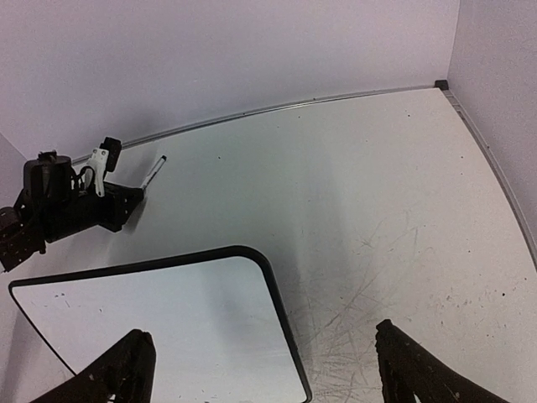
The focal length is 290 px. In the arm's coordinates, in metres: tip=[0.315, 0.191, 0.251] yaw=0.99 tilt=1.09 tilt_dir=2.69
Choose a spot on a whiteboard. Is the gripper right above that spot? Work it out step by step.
Whiteboard: pixel (210, 312)
Where the gripper would land: (317, 368)
Offset right in the image ~ -0.066 m
Offset up in the image ~ 0.038 m
Image right, in the arm's axes = (cos(yaw), sin(yaw)) = (cos(0.99), sin(0.99)) = (0.549, 0.836)
Image up, in the arm's axes = (-sin(yaw), cos(yaw)) = (-0.836, 0.549)
Move = offset right * image right + offset up * image up = -0.066 * (0.549, 0.836) + 0.038 * (-0.836, 0.549) = (-0.068, -0.034) m
New position = tip + move = (0.315, 0.191) + (-0.068, -0.034) = (0.247, 0.157) m
Distance to move = sqrt((-0.068)**2 + (-0.034)**2) = 0.076 m
Lined up (within 0.02 m)? 0.076 >= 0.02, so no
